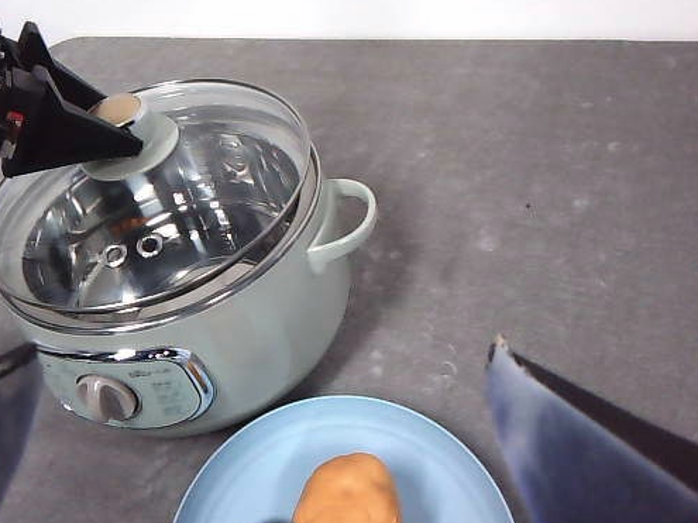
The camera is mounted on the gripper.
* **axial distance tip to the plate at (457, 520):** 0.172 m.
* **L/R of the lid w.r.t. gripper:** Left.
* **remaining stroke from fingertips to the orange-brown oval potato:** 0.146 m.
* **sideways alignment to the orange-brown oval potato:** 0.043 m right.
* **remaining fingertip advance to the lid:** 0.378 m.
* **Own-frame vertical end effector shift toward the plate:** Down.
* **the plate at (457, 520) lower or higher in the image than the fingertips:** Lower.
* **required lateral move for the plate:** Right.
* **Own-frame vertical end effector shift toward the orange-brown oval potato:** Down.
